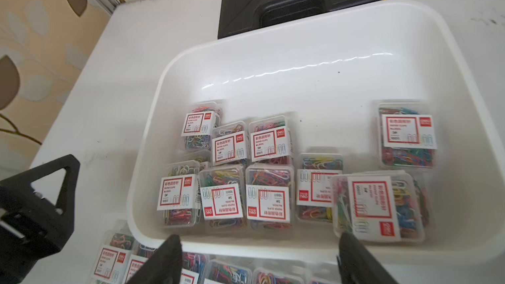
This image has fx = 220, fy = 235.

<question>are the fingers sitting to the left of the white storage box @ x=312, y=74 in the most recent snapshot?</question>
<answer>yes</answer>
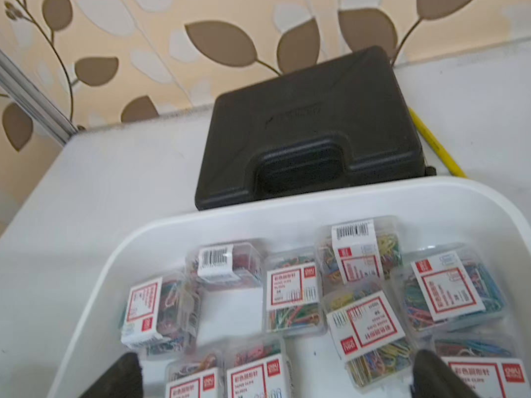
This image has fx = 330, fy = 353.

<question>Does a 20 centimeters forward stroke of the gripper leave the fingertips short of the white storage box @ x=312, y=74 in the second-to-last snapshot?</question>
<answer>yes</answer>
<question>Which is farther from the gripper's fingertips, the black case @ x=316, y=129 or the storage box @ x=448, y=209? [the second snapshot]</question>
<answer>the black case</answer>
